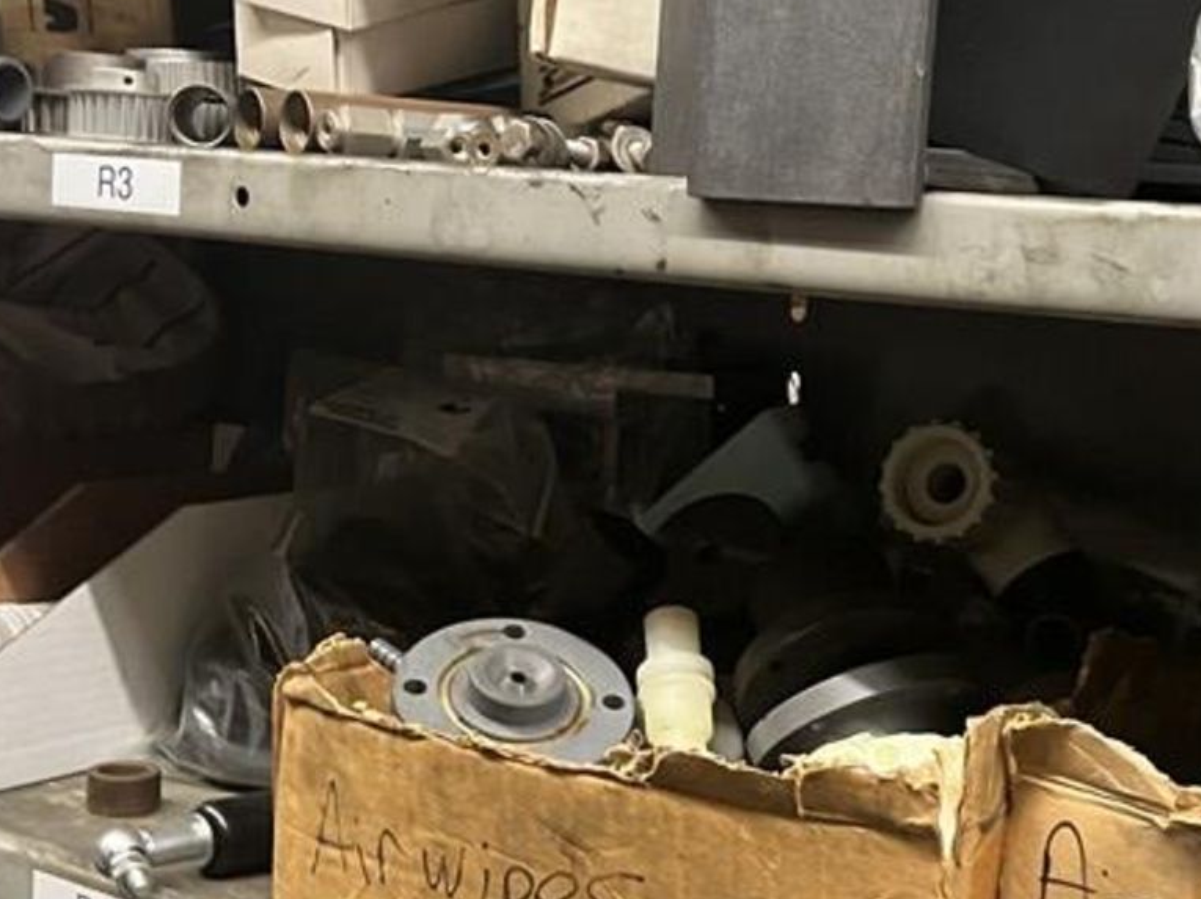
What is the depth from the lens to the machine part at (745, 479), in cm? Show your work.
Edge pixels: (647, 537), (800, 416)
Actual span across the line of sight ≈ 10.7 cm
Span in pixels = sqrt((800 - 647)^2 + (537 - 416)^2) = 195 px
Focal length ≈ 2190 px
Distance from the camera = focal length * actual span / span in pixels = 2190 * 10.7 / 195 = 120.2 cm
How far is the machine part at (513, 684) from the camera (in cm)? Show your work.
Edge pixels: (393, 666), (635, 724)
Actual span across the line of sight ≈ 11.2 cm
Span in pixels = sqrt((635 - 393)^2 + (724 - 666)^2) = 249 px
Distance from the camera = focal length * actual span / span in pixels = 2190 * 11.2 / 249 = 98.5 cm
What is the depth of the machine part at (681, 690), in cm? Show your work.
Edge pixels: (673, 606), (679, 754)
Actual span across the line of sight ≈ 6.7 cm
Span in pixels = sqrt((679 - 673)^2 + (754 - 606)^2) = 148 px
Distance from the camera = focal length * actual span / span in pixels = 2190 * 6.7 / 148 = 99.1 cm
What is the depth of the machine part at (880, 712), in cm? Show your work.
Edge pixels: (743, 737), (985, 690)
Actual span across the line of sight ≈ 10.4 cm
Span in pixels = sqrt((985 - 743)^2 + (737 - 690)^2) = 247 px
Distance from the camera = focal length * actual span / span in pixels = 2190 * 10.4 / 247 = 92.2 cm
